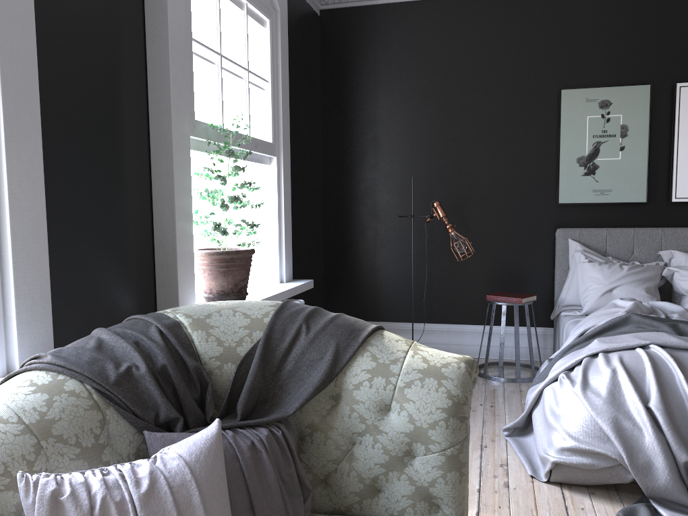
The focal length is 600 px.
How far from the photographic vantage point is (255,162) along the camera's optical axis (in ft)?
14.4

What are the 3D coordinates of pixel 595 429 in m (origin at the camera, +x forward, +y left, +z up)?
(3.08, -1.30, -0.89)

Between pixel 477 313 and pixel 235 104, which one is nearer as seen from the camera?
pixel 235 104

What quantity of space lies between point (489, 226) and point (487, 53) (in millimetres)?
1653

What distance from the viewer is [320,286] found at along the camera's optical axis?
6.25 m

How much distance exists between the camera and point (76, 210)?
260cm

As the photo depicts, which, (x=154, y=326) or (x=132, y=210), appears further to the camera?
(x=132, y=210)

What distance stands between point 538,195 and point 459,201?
2.47 ft

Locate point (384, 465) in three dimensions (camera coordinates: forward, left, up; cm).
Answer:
(202, -14, -70)

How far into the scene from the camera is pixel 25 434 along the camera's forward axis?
149 cm

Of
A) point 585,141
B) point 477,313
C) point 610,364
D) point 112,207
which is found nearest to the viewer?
point 112,207

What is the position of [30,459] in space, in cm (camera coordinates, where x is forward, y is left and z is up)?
(146, 77, -49)

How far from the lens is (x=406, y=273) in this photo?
6.12 meters

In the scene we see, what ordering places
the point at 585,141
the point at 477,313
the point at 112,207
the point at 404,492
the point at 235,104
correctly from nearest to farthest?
the point at 404,492 < the point at 112,207 < the point at 235,104 < the point at 585,141 < the point at 477,313

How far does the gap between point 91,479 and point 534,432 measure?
2804mm

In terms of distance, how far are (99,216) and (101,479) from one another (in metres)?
1.63

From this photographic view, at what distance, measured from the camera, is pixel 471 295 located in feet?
19.6

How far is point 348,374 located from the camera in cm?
210

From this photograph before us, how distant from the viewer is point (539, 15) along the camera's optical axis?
18.5ft

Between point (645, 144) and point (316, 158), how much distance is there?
10.1 ft

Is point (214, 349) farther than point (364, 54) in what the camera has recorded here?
No

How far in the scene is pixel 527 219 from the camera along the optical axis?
580 centimetres

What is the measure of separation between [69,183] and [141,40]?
3.15ft
